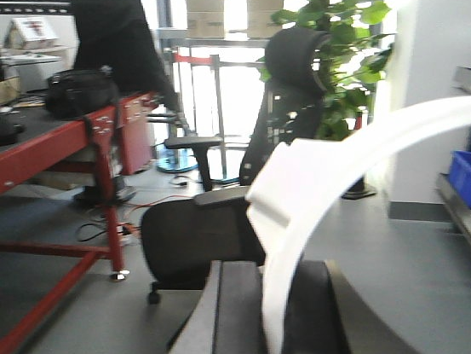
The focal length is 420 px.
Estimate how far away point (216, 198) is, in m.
1.213
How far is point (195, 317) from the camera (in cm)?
8.7
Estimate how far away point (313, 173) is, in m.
0.091
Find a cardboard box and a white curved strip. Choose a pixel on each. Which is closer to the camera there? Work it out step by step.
Cardboard box: pixel (205, 25), depth ≈ 263.7 cm
White curved strip: pixel (290, 195), depth ≈ 9.4 cm
Depths: 9.4 < 263.7
Answer: white curved strip
